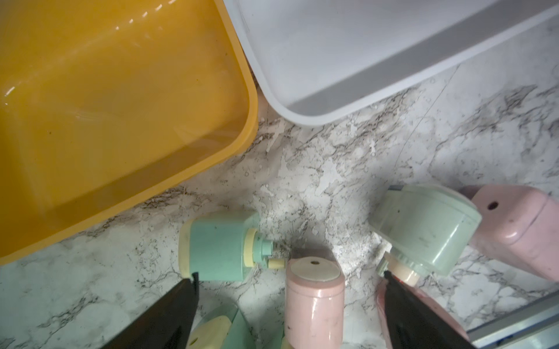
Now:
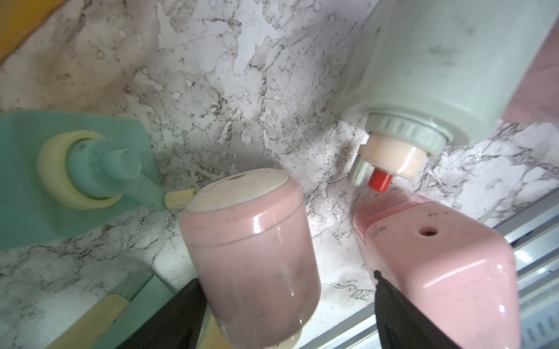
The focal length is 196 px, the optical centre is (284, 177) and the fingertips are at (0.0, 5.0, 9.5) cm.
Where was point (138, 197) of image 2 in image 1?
[262, 262]
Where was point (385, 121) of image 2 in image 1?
[400, 256]
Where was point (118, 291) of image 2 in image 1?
[226, 314]
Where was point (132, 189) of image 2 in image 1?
[264, 258]
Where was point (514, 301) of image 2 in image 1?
out of view
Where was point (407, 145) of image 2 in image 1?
[410, 270]
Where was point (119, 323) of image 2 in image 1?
[229, 336]
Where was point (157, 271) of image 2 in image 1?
[239, 305]
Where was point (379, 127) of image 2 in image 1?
[396, 257]
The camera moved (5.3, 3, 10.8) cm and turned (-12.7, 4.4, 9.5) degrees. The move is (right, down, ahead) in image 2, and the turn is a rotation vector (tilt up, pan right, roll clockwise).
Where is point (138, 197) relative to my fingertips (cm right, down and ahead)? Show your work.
Same point in image 1: (262, 262)
Lens distortion: small
Corrected for the turn = (262, 262) rotated by (12.7, -4.4, -9.5) degrees = (259, 218)
Shift in x = 259 - 138 = 121 px
Pixels from centre = 259 - 284 = -25 px
Depth = (focal length * move right - pixels from centre * move ahead) / shift = (196 * 5.3 - (-25) * 10.8) / 121 = (1038.8 - (-270)) / 121 = 1308.8 / 121 = 10.8 cm
Right of the camera = (x - centre x) * depth / focal length = (138 - 284) * 10.8 / 196 = -8.0 cm
Down from the camera = (y - centre y) * depth / focal length = (197 - 177) * 10.8 / 196 = 1.1 cm
From the fingertips = (right, down, depth) - fingertips = (-8.0, 1.1, 10.8) - (0.0, 5.0, 9.5) = (-8.0, -3.9, 1.3) cm
Between the fingers? no
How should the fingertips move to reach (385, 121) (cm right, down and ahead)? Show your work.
Same point in image 1: (400, 256)
Lens distortion: small, but non-square pixels can throw off triangulation
Estimated depth ~ 7.8 cm
Right of the camera = (x - centre x) * depth / focal length = (385 - 284) * 7.8 / 196 = 4.0 cm
Down from the camera = (y - centre y) * depth / focal length = (121 - 177) * 7.8 / 196 = -2.2 cm
From the fingertips = (right, down, depth) - fingertips = (4.0, -2.2, 7.8) - (0.0, 5.0, 9.5) = (4.0, -7.2, -1.7) cm
Between the fingers? no
